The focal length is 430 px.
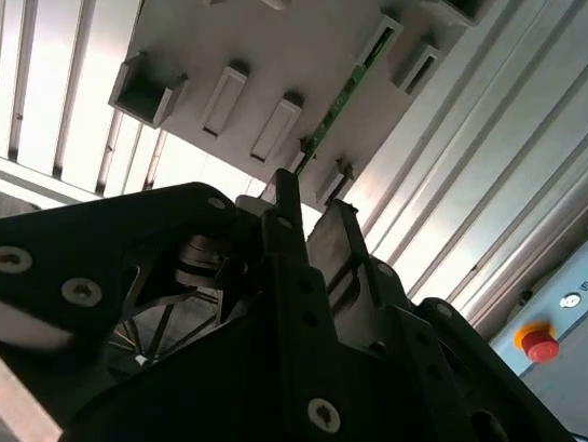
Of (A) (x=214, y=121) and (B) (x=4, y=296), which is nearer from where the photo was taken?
(B) (x=4, y=296)

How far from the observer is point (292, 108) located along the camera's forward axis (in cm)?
32.7

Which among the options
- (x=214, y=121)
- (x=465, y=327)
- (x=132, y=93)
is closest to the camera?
(x=465, y=327)

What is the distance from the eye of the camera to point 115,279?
0.252 feet

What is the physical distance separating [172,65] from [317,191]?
15.3 centimetres

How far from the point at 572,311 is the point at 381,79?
276mm

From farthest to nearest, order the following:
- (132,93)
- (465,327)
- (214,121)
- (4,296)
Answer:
(214,121)
(132,93)
(465,327)
(4,296)

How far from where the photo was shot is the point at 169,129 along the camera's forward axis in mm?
349

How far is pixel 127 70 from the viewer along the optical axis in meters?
0.292

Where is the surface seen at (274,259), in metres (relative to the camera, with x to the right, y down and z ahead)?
(-0.004, 0.009, 0.097)

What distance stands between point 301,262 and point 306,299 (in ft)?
0.064

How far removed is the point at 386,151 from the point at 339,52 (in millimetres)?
91

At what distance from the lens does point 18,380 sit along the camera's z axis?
6.3 cm

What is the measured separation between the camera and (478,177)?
373 mm

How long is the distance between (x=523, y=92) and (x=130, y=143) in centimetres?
32.2

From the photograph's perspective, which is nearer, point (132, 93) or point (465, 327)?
point (465, 327)

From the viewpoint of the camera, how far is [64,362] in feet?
0.220

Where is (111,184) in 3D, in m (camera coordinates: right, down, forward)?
(-0.166, -0.033, 0.384)

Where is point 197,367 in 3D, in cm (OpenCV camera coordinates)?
(-1.6, 2.5, 7.1)

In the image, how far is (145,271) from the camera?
0.096 metres

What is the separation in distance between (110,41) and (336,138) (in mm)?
189

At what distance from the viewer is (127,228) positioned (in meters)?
0.090

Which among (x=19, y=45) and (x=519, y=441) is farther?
(x=19, y=45)
